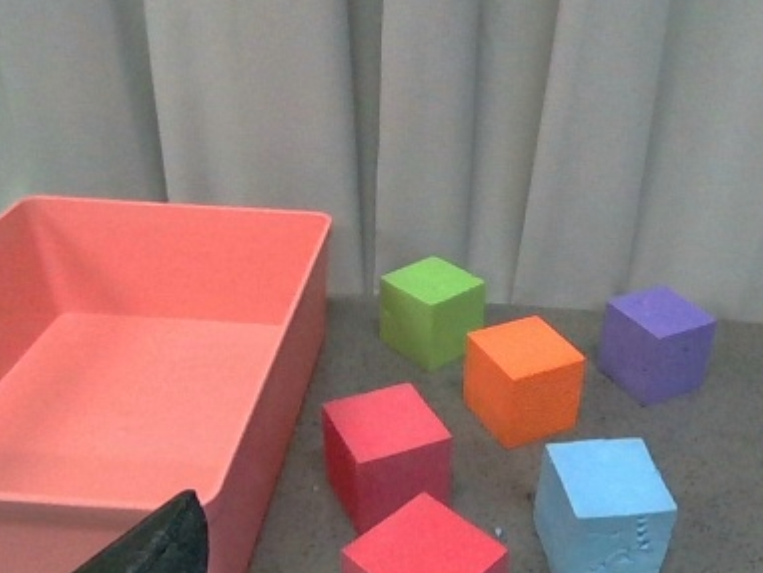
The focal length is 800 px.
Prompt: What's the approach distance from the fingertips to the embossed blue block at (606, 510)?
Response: 25.2 centimeters

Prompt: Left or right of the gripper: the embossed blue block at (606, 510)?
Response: right

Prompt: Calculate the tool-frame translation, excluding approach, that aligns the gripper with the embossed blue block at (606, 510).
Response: right: 6.8 centimeters, down: 20.5 centimeters

